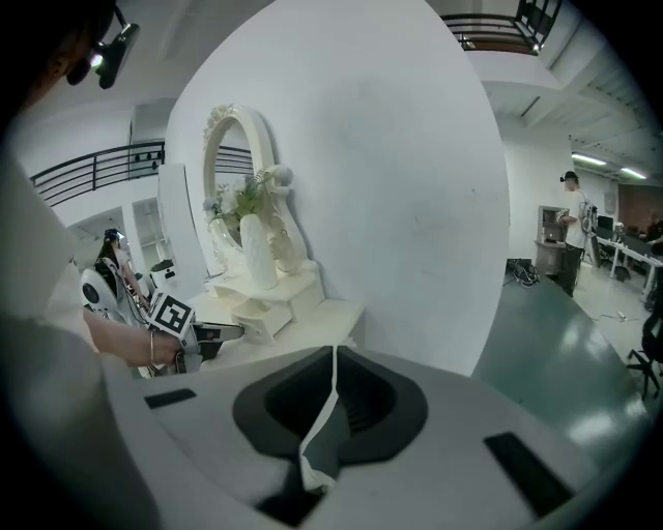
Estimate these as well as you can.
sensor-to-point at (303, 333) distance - 35 cm
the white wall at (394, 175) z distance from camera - 28 cm
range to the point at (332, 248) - 42 cm
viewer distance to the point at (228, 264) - 71 cm
